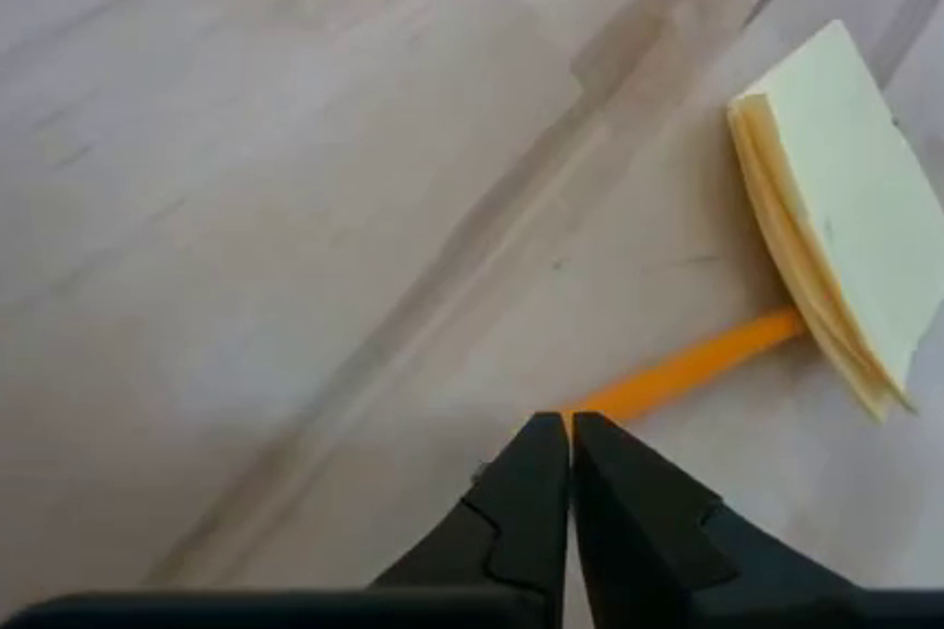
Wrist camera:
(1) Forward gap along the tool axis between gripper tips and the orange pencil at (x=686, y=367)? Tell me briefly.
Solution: Approximately 0.029 m.
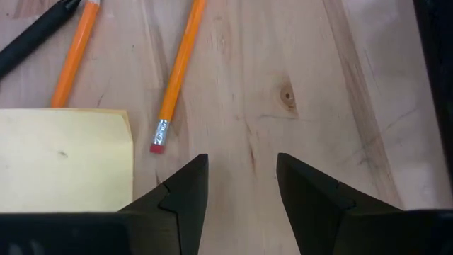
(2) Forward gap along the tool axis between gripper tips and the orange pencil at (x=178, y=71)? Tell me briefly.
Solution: Approximately 0.044 m.
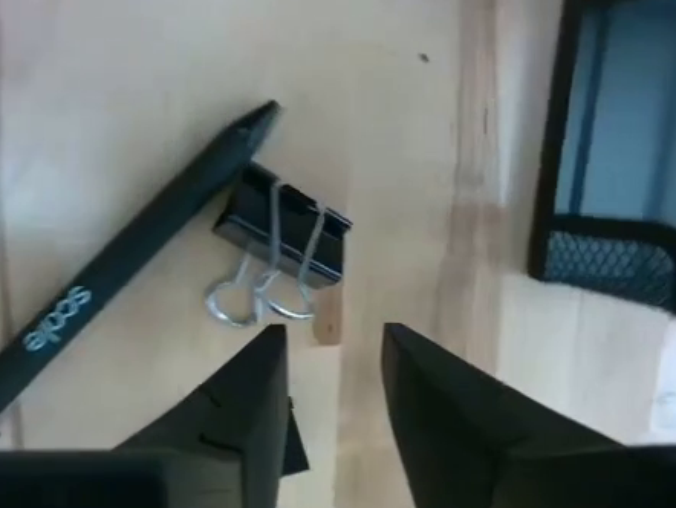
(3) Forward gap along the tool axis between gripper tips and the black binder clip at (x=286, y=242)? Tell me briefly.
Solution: Approximately 0.027 m.
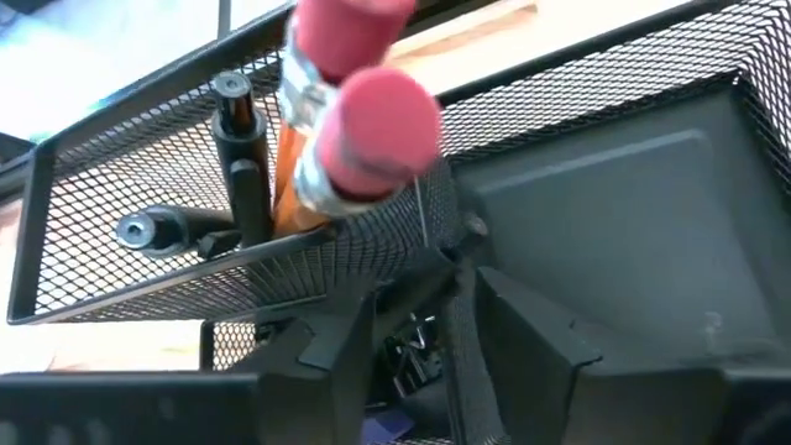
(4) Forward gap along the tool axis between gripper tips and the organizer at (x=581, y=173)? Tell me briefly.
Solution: Approximately 0.048 m.
